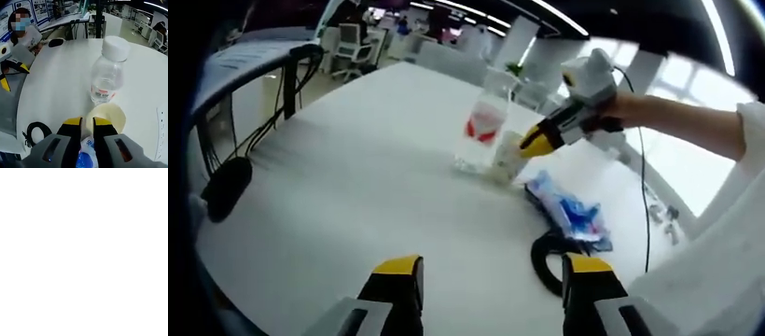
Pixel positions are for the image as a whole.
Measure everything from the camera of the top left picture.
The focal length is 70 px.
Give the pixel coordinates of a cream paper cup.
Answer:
(109, 117)

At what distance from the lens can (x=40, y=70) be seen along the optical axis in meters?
0.29

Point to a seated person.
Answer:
(23, 33)

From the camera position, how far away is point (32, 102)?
0.721ft

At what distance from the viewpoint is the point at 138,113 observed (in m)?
0.18

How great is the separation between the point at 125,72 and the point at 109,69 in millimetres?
217

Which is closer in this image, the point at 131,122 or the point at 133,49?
the point at 131,122

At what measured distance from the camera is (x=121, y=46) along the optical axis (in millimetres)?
61

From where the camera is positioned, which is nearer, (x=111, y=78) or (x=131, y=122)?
(x=111, y=78)

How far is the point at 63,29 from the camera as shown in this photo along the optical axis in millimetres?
2295

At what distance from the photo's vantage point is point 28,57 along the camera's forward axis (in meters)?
0.31

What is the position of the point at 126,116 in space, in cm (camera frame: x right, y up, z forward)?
(12.6, -9.7, 18.0)

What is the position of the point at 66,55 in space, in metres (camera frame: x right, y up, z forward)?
(-0.085, 0.136, 0.326)

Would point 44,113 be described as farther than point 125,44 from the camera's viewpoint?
Yes

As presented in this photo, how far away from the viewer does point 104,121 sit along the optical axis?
0.09m

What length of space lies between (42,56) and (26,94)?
0.22 meters

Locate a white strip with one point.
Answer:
[160,129]

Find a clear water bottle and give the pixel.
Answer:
(107, 79)

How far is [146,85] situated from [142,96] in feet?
0.19

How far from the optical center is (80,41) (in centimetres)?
38.9

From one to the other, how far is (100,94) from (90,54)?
0.24m
